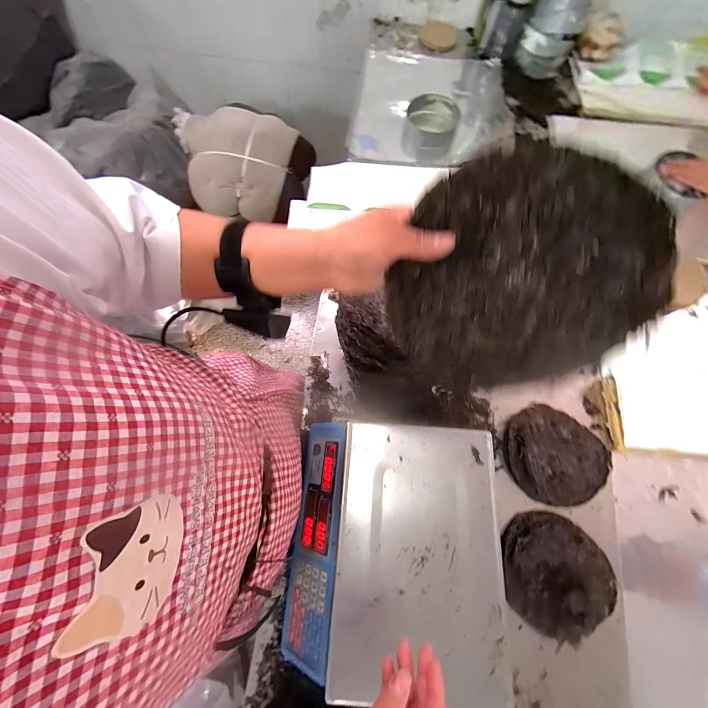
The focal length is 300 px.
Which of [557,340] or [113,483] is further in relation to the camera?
[557,340]

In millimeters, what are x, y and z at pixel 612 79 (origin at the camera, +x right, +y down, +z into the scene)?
(896, -952, 1034)

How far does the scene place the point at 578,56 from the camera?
104.3 cm

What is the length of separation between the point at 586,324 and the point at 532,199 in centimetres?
10.4

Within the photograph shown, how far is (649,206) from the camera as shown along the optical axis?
0.186 meters

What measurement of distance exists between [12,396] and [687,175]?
137.5 cm

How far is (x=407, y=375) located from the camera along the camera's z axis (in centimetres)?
47.7

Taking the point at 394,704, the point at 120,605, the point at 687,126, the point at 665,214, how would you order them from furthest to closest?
the point at 687,126 → the point at 394,704 → the point at 665,214 → the point at 120,605

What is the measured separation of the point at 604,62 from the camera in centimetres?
102.5

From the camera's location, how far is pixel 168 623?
0.584ft

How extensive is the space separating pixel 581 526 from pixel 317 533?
534mm

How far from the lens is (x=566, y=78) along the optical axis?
103.0 centimetres

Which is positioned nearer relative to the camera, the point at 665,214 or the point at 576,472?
the point at 665,214

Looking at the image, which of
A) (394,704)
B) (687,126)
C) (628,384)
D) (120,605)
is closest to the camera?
(120,605)

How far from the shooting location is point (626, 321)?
21.8 cm

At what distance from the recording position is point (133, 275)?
0.887 feet

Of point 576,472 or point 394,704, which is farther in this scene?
point 576,472

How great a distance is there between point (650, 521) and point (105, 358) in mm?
924

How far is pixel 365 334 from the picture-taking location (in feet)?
1.391

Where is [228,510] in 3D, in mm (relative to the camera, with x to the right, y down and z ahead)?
(-97, 121, 231)

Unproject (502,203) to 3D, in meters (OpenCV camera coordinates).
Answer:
(0.109, -0.111, 0.220)

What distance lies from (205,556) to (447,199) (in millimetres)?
315

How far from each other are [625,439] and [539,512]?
246mm
